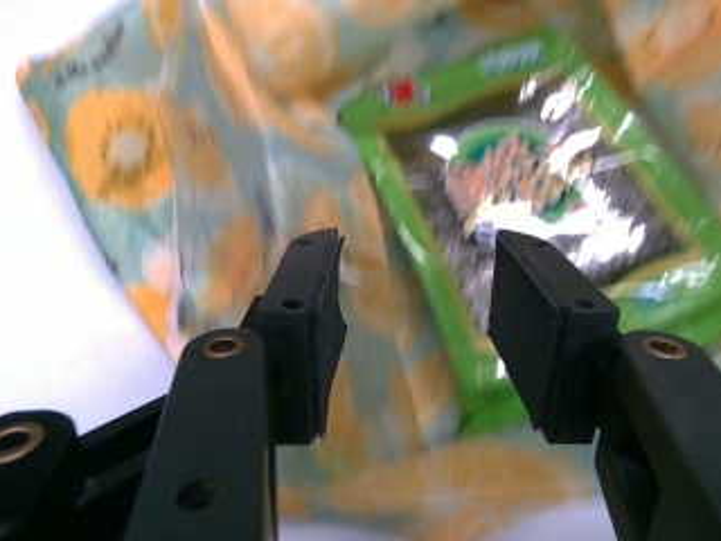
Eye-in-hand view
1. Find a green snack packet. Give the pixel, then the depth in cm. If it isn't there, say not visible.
(537,204), 17 cm
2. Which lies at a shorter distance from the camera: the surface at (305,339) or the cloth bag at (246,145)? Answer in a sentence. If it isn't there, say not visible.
The surface at (305,339) and the cloth bag at (246,145) differ in depth, and the closer of them is the surface at (305,339).
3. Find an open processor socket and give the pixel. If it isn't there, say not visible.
not visible
